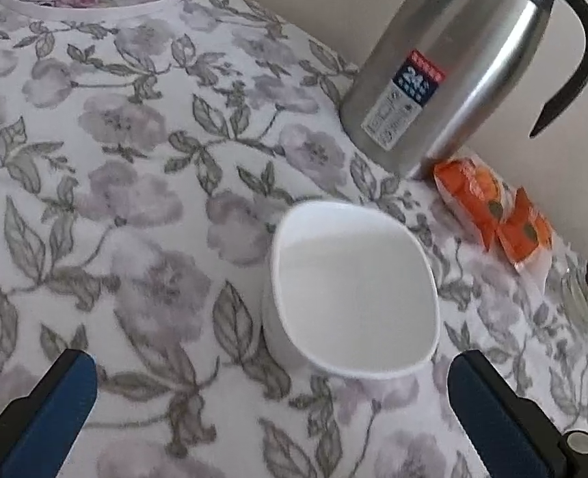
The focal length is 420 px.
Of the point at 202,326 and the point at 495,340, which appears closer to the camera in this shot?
the point at 202,326

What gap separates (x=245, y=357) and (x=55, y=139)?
0.213 meters

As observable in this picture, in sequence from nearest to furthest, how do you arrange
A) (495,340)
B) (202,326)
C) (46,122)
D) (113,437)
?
(113,437)
(202,326)
(46,122)
(495,340)

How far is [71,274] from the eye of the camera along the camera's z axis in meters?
0.234

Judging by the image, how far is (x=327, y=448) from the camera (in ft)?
0.795

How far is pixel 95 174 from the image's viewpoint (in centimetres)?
27.3

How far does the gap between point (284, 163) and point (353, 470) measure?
242 millimetres

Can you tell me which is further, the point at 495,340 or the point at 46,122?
the point at 495,340

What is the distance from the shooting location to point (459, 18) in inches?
11.21

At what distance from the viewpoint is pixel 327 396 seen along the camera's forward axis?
26.1 cm

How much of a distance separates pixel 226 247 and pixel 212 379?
3.64 inches

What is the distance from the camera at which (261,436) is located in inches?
9.12

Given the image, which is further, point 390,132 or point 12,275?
point 390,132

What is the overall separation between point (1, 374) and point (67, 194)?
5.09 inches

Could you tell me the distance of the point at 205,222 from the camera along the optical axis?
11.46 inches

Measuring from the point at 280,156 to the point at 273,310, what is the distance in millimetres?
173

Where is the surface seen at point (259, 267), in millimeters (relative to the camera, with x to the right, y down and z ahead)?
(-24, 20, 291)

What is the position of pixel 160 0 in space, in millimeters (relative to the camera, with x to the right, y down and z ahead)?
(-142, -260, 386)

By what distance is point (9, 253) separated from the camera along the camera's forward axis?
0.728 feet

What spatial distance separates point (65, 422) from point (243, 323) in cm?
18.1

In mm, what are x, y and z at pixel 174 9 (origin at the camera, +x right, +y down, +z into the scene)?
(-134, -262, 415)

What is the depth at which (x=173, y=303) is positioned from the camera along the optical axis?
0.252m

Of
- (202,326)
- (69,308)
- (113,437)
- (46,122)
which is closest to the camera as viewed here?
(113,437)
